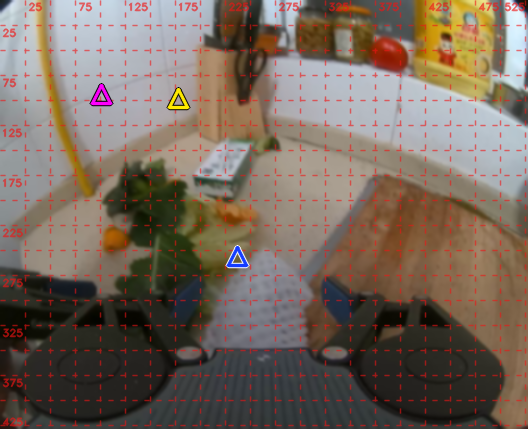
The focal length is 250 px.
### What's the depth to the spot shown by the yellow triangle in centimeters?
50.9 cm

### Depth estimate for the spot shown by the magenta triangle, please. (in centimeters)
35.9 cm

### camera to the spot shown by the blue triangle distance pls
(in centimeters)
24.2 cm

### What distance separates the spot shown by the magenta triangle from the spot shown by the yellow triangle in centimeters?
19.5 cm

